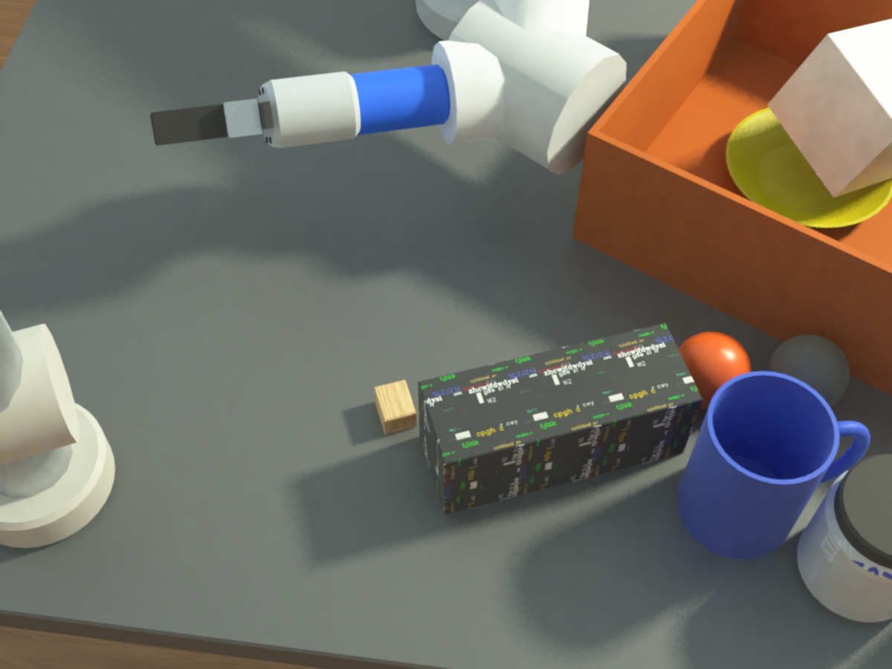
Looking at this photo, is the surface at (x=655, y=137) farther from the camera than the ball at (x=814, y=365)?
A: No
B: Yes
B
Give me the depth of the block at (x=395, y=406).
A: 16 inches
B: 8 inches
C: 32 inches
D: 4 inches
C
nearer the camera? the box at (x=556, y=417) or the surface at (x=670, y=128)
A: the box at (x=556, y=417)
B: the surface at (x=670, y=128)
A
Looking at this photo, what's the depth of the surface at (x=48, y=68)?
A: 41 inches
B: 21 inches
A
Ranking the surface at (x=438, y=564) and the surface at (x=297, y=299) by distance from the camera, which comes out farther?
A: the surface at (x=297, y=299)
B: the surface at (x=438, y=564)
A
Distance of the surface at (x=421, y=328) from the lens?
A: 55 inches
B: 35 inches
B
